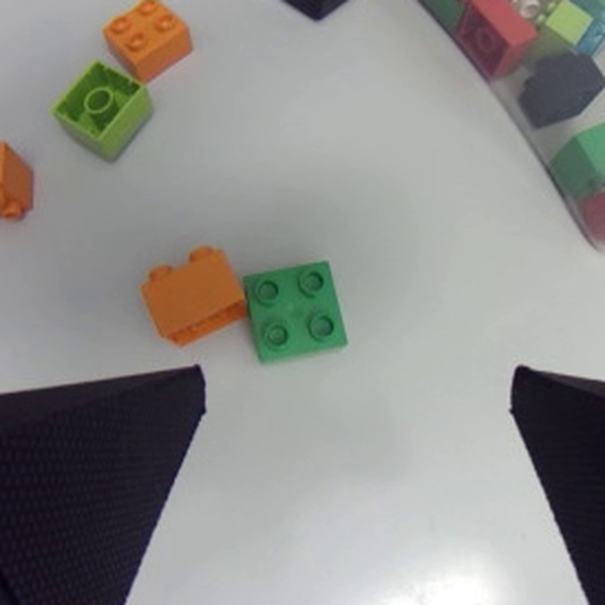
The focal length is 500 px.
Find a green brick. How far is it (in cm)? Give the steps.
Pixel: (301, 310)
Opposite edges: (247, 321), (338, 303)
Apparent span = sqrt((338 - 247)^2 + (321 - 303)^2) = 93 px
True span ≈ 3.3 cm
Distance from the camera = focal length * true span / apparent span = 500 * 3.3 / 93 = 17.7 cm
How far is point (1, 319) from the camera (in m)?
0.171
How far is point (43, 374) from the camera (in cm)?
16.9
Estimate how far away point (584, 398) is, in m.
0.085
